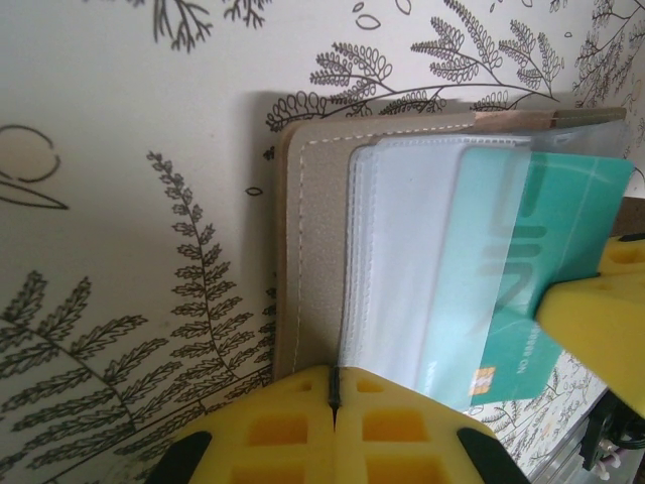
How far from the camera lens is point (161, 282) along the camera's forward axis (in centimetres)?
6.6

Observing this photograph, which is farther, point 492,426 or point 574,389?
point 574,389

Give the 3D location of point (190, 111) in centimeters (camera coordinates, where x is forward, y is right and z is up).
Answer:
(6.0, -2.1, 2.0)

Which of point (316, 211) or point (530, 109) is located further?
point (530, 109)

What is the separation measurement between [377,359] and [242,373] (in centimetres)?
3.5

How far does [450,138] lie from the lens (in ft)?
0.28

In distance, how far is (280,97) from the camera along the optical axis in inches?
2.71

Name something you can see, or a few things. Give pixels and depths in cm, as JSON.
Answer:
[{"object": "teal credit card", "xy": [565, 232], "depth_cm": 11.5}]

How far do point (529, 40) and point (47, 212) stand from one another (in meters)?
0.12

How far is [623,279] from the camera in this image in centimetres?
11.5

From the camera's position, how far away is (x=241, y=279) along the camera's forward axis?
7.5cm

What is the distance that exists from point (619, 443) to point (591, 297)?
363 mm

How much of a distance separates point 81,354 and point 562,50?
15.1 centimetres

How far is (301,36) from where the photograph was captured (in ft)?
0.22

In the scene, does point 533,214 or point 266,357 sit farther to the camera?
point 533,214

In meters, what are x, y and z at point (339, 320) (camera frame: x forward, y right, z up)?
(0.087, 0.003, -0.017)

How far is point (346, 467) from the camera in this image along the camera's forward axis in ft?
0.18

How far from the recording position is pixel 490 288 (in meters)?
0.11
